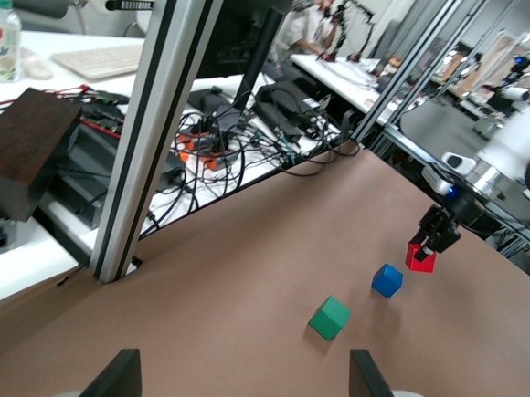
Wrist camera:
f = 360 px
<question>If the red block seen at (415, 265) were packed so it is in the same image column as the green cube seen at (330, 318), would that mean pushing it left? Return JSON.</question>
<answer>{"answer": "yes"}</answer>
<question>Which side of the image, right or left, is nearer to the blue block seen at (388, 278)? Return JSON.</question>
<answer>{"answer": "right"}</answer>
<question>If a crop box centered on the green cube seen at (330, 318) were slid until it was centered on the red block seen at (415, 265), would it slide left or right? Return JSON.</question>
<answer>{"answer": "right"}</answer>
